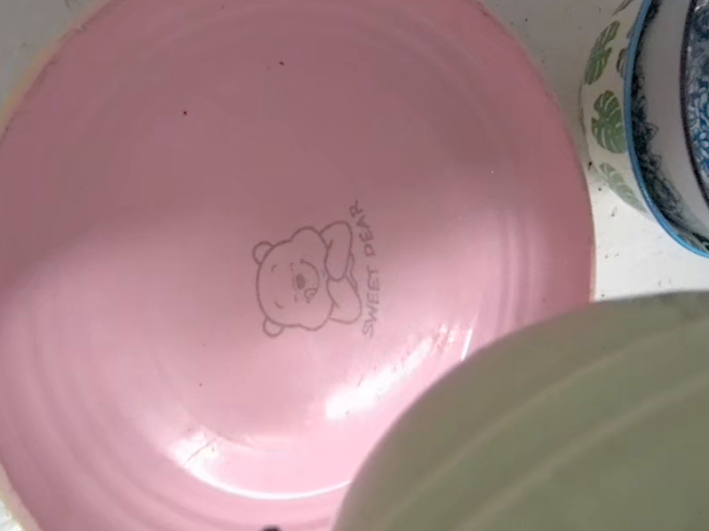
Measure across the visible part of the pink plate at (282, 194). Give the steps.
Actual size ≈ 19.1 cm
Edge pixels: (9, 502), (480, 5)
Apparent size = √((480 − 9)² + (502 − 5)²) = 685 px
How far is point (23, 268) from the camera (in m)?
0.160
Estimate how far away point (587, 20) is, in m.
0.273
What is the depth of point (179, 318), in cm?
18.7
